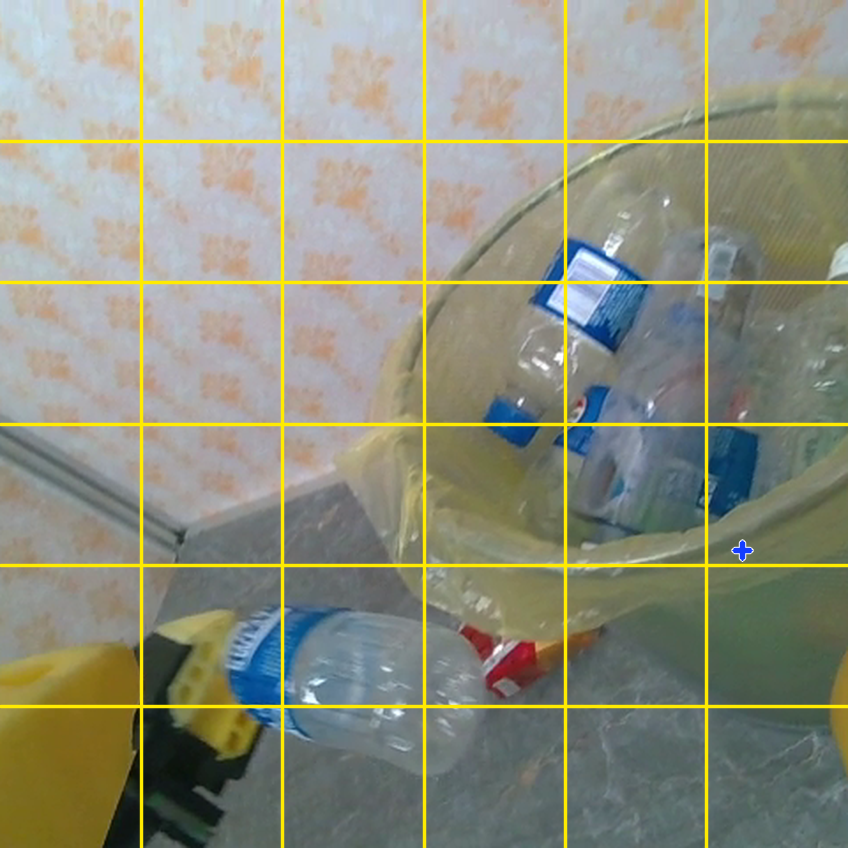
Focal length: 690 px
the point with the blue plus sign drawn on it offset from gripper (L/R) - Right by 3.2 inches.
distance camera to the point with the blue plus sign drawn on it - 8.6 inches.
